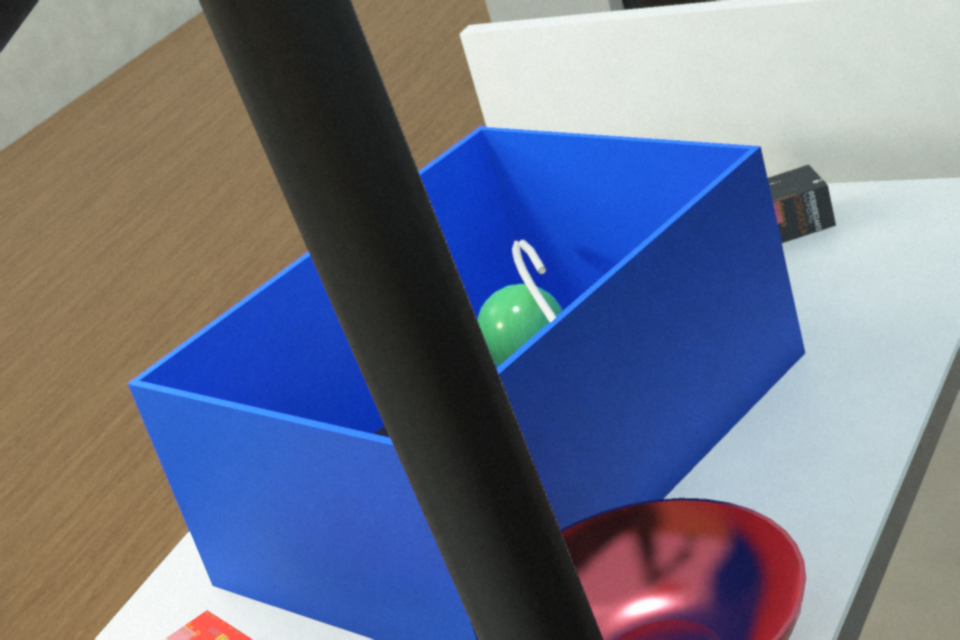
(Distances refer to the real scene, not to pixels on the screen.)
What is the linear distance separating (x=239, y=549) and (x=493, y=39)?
0.668 m

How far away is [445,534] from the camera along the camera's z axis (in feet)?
2.771

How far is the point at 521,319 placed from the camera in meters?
1.337

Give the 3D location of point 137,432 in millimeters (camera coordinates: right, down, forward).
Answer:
(-631, 207, 3419)

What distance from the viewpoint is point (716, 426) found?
4.213 ft

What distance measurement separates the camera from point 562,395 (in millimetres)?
1151

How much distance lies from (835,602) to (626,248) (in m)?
0.393

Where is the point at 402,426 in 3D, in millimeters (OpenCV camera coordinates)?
(-34, 47, 814)

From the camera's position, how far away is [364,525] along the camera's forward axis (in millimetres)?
1130

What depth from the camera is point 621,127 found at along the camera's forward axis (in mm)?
1731

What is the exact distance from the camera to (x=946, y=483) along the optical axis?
1.792m

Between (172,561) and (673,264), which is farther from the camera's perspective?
(172,561)

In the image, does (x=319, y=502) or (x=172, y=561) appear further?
(x=172, y=561)

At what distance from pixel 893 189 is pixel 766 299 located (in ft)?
0.958

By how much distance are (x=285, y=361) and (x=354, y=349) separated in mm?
522

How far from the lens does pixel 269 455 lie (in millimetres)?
1158

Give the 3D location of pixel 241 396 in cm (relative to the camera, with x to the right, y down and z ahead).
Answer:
(-16.6, 5.3, 129.4)

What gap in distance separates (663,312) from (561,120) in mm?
567

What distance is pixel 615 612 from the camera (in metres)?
1.141

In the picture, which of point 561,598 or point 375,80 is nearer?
point 375,80

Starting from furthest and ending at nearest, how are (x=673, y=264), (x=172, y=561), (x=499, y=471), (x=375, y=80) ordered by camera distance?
(x=172, y=561)
(x=673, y=264)
(x=499, y=471)
(x=375, y=80)

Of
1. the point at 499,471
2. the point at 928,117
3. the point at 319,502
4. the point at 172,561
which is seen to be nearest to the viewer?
the point at 499,471

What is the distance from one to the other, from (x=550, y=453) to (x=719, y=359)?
0.184 metres
